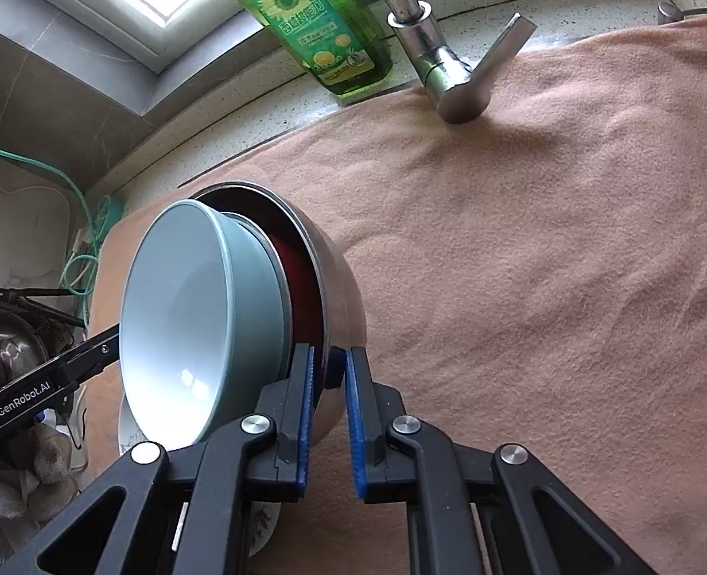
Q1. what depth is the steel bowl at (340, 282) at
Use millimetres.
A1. Approx. 132 millimetres

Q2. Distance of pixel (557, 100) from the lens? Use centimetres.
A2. Approx. 20.2 centimetres

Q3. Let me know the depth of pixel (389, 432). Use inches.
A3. Approx. 3.1 inches

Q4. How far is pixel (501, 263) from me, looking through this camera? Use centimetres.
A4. Approx. 20.9 centimetres

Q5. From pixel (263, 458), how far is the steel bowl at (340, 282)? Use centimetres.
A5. Approx. 7.4 centimetres

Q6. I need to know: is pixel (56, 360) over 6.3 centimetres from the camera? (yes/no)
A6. Yes

